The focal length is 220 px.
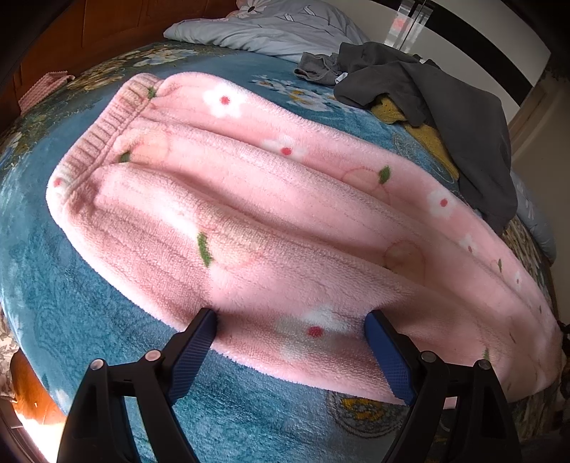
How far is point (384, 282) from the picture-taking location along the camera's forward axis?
112mm

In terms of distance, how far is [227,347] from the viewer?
0.331 ft

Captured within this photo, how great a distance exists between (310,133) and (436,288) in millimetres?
156

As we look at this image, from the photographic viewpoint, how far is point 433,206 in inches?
6.38

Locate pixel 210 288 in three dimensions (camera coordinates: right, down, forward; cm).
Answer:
(-4.1, 2.0, 10.8)

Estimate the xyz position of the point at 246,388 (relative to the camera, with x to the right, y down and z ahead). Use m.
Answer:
(-0.022, 0.073, 0.099)

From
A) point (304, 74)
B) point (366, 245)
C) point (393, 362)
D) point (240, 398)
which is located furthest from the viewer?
point (304, 74)

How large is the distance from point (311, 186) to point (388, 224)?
59 mm

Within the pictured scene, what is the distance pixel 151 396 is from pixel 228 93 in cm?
21.5

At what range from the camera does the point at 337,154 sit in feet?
0.53

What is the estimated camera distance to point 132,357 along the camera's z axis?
0.294 feet

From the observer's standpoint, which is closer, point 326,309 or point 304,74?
point 326,309

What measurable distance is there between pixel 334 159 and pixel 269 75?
33.3 centimetres

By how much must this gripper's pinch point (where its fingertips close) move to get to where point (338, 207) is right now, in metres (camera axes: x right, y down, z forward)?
(0.032, -0.062, 0.005)

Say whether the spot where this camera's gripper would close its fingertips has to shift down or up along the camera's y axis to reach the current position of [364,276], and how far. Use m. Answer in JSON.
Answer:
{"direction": "up", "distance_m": 0.021}

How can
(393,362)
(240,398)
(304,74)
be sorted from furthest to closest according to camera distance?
(304,74) → (240,398) → (393,362)

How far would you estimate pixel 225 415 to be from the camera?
0.09 meters

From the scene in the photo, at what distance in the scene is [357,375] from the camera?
0.309ft

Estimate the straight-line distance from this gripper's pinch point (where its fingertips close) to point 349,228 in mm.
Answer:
63

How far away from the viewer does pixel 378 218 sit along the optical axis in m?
0.14

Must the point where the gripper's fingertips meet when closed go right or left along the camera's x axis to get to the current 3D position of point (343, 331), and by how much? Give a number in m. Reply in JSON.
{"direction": "right", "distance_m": 0.029}

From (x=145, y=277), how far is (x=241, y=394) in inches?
3.24

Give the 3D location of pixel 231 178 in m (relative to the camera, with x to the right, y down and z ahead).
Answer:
(-0.038, -0.047, 0.136)

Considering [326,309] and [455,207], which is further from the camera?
[455,207]

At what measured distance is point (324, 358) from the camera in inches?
3.90

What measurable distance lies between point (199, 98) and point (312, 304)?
7.95 inches

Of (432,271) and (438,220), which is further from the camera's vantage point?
(438,220)
